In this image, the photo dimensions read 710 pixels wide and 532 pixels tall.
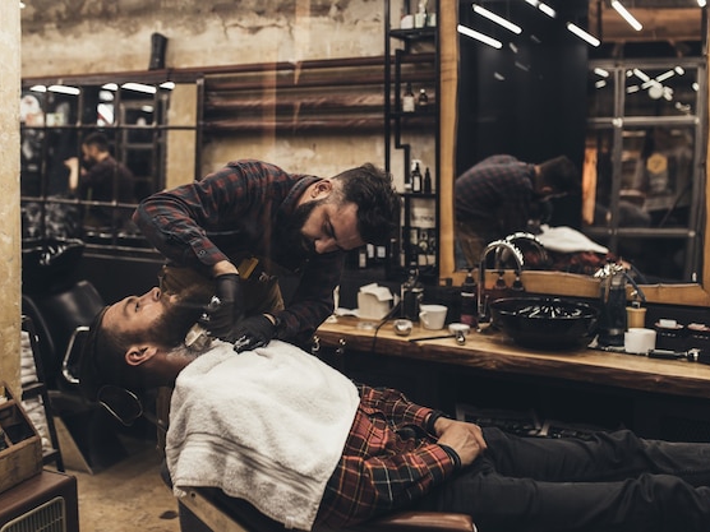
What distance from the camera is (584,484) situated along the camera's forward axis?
6.81 ft

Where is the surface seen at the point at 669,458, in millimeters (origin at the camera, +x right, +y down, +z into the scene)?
(929, 569, 2208)

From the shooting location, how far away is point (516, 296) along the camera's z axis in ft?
10.5

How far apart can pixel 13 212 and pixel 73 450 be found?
4.53ft

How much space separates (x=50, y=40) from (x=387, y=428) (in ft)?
6.78

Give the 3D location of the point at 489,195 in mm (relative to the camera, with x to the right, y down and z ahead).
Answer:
(582, -304, 3230)

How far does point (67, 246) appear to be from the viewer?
3.13 m

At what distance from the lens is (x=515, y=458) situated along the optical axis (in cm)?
223

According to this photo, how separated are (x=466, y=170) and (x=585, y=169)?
0.51m

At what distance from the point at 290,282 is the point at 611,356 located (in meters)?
1.28

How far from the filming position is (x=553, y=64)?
3.01 meters

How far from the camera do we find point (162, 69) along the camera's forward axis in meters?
3.04

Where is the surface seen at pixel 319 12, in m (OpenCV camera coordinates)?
(-0.14, -1.03, 3.02)

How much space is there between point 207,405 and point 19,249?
38.1 inches

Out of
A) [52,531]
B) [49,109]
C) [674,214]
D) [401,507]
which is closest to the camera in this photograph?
[401,507]

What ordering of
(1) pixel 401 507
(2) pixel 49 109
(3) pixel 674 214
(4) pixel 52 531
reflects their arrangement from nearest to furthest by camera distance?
(1) pixel 401 507
(4) pixel 52 531
(3) pixel 674 214
(2) pixel 49 109

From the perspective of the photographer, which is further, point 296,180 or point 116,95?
point 116,95

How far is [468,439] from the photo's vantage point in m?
2.17

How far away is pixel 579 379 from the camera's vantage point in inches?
106

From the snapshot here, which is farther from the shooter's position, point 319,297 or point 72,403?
point 72,403

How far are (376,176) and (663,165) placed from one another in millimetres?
1320

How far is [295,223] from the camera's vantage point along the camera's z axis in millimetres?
2181

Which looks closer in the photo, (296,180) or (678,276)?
(296,180)
